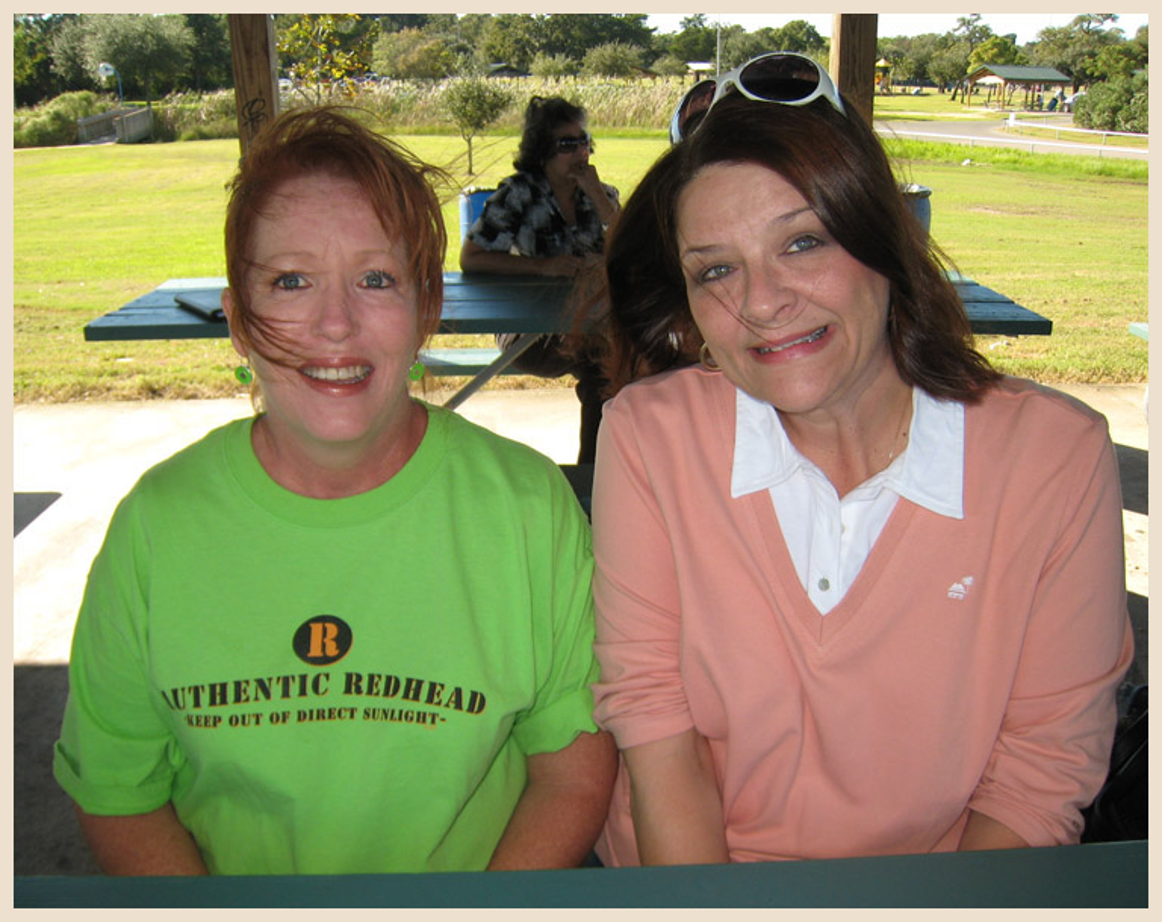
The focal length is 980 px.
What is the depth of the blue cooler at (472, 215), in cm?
549.6
